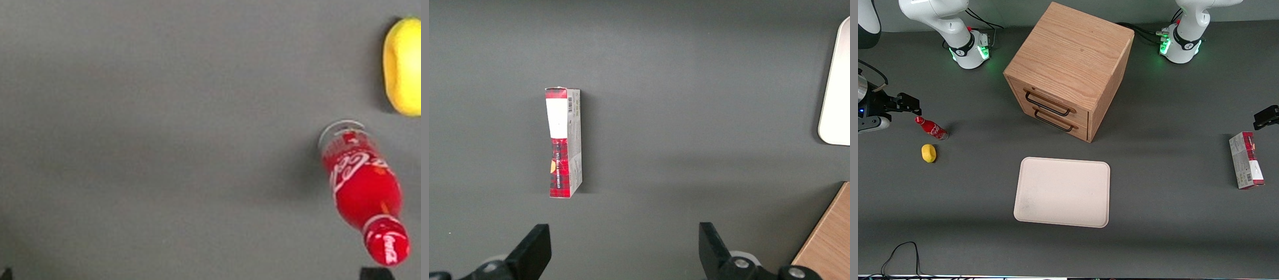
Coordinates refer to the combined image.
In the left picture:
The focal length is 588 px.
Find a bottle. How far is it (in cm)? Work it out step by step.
Location: (365, 194)
Endpoints: (336, 208), (397, 178)
Apparent size = √((397 − 336)² + (208 − 178)²) = 68 px
Actual size ≈ 5.3 cm
Distance = focal length × actual size ÷ apparent size = 588 × 5.3 ÷ 68 = 45.8 cm
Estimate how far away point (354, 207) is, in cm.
42.9
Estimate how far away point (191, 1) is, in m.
0.528
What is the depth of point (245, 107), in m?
0.552
